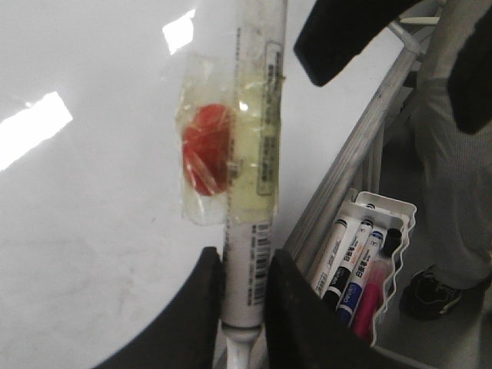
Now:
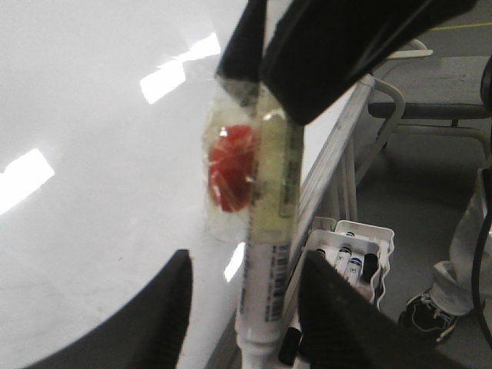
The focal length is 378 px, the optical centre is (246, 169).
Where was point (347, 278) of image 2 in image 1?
[367, 251]
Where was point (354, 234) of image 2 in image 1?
[374, 207]
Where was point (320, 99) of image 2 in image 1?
moved
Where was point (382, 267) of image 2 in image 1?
[403, 242]
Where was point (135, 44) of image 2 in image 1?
out of view
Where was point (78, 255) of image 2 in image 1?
[112, 213]
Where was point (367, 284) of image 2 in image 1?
[388, 258]
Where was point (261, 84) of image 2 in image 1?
moved
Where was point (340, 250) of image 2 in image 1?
[361, 222]
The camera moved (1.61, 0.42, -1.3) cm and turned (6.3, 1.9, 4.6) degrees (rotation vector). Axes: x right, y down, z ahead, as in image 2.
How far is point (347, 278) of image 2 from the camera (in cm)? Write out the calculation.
Same point in image 1: (367, 251)
Lens distortion: small
With the camera's turn undone = (367, 251) rotated by (-6.3, -1.9, -4.6) degrees = (365, 285)
Shift in x = 365 − 347 = 18 px
Pixels from centre = 365 − 246 = 119 px
Depth = (focal length × move right − pixels from centre × move ahead) / shift = (378 × 1.61 − 119 × (-1.3)) / 18 = (608.58 − (-154.7)) / 18 = 763.28 / 18 = 42.4 cm
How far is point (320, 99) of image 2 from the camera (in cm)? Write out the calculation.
Same point in image 1: it moved, so can't triangulate
Depth ≈ 10.8 cm
